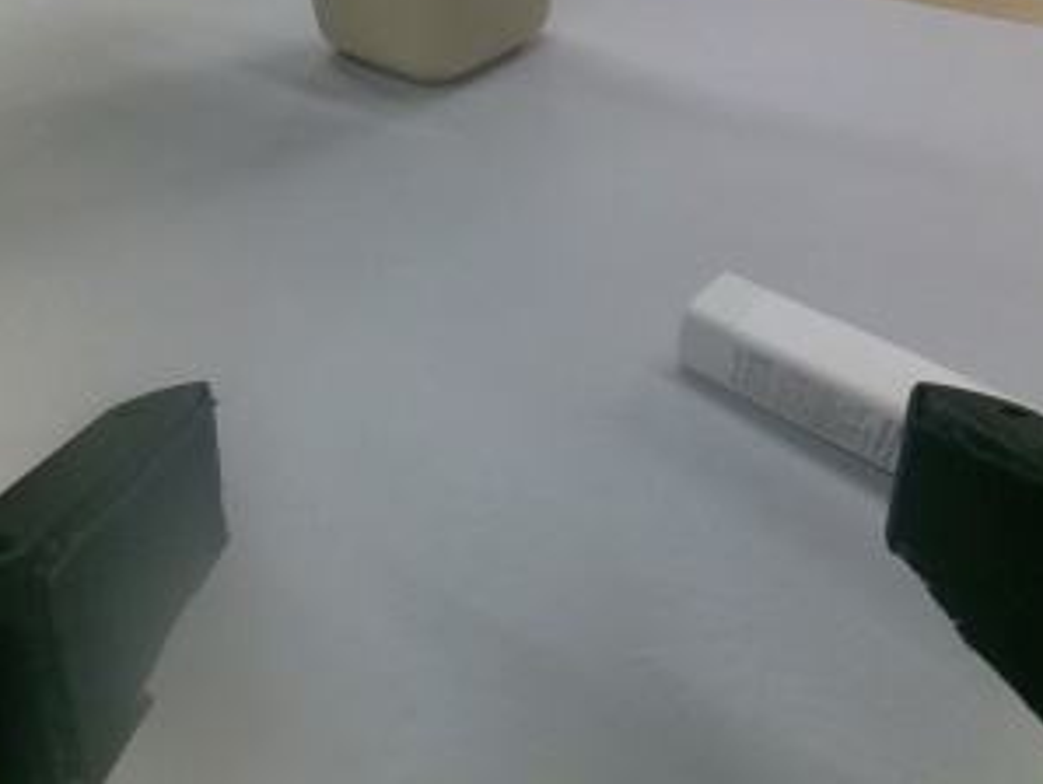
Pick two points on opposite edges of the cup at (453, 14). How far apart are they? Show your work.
True size ≈ 9.4 cm
Opposite edges: (316, 14), (547, 14)
Apparent size = 547 - 316 = 231 px
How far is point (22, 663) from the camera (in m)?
0.06
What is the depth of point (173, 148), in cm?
27.8
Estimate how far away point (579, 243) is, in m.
0.23
